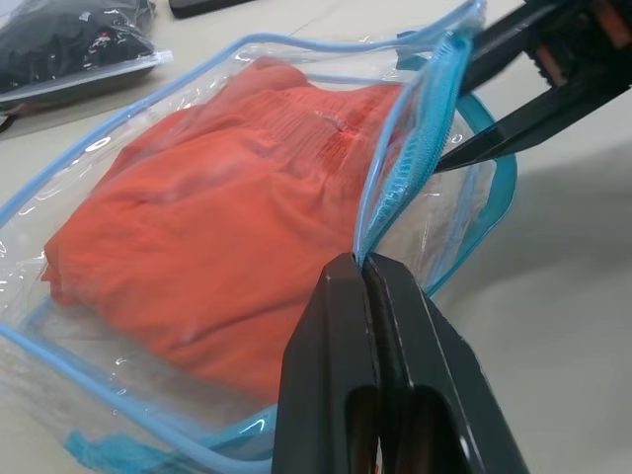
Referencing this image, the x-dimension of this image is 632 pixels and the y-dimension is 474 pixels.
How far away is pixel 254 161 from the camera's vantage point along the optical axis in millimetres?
191

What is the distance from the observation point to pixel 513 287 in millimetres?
180

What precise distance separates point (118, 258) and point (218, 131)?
0.274 ft

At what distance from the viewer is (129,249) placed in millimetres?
173

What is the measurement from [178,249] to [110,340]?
50 mm

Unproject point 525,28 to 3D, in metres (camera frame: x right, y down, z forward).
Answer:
(0.076, -0.076, 0.138)

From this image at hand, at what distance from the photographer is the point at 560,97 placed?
14.8 cm

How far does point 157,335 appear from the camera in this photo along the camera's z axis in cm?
15.5

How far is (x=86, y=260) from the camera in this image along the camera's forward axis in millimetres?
171

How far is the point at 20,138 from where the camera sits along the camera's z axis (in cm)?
34.6

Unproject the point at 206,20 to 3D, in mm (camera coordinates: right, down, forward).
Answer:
(-124, -247, 434)

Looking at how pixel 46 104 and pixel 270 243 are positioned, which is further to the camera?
pixel 46 104

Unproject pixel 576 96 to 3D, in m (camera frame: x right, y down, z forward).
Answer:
(0.099, -0.054, 0.146)

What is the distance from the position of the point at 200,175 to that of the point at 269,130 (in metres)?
0.043

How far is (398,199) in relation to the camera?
0.303 feet

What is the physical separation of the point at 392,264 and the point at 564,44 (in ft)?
0.403

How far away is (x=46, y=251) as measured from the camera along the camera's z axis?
185 millimetres

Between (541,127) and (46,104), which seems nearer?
(541,127)

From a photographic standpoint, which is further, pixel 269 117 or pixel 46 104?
pixel 46 104

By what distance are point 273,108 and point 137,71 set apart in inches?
7.71

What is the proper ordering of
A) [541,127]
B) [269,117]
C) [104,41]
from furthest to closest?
[104,41] > [269,117] > [541,127]

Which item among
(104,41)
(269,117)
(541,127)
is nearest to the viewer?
(541,127)

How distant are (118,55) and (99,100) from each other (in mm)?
50
